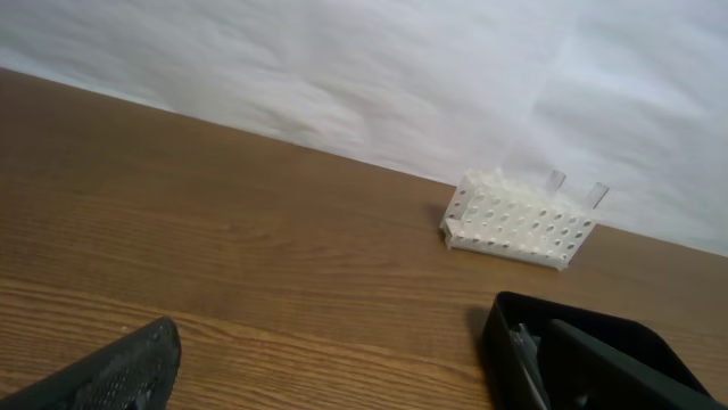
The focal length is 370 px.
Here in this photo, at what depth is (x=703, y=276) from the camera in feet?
2.08

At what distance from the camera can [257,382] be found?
261 millimetres

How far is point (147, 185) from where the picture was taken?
42.1cm

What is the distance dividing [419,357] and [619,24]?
55.7 cm

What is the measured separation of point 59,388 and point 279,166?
0.49 meters

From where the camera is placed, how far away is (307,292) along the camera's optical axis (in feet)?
1.14

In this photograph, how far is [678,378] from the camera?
1.110ft

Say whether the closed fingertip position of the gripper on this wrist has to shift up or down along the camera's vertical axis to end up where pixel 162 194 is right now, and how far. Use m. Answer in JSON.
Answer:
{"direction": "up", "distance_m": 0.049}

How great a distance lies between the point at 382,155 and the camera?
0.64 m

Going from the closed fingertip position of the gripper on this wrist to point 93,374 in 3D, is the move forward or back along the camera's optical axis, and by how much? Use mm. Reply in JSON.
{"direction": "back", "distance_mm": 27}

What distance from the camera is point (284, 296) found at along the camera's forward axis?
1.105ft

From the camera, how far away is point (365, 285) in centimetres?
37.9

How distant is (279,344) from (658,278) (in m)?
0.61

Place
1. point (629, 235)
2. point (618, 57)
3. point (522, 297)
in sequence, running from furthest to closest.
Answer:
point (629, 235) → point (618, 57) → point (522, 297)

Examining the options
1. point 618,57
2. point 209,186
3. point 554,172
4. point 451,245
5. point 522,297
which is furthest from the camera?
point 554,172

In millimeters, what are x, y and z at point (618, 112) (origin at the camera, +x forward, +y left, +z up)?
(599, -430, 154)

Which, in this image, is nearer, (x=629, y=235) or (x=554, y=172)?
(x=554, y=172)

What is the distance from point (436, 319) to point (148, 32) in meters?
0.56

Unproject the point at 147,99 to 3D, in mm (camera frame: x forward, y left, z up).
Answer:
(594, 338, 172)

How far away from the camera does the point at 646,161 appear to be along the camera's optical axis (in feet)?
2.11

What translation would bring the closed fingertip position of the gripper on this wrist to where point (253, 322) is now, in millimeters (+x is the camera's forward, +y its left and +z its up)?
(206, 85, -60)

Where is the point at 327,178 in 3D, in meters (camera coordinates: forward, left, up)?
(0.556, 0.044, 0.042)

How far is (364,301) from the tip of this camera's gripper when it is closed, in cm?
26.9

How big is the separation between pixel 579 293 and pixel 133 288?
509 millimetres

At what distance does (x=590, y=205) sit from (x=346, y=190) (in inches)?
18.86

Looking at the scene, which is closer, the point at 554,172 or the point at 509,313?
the point at 509,313
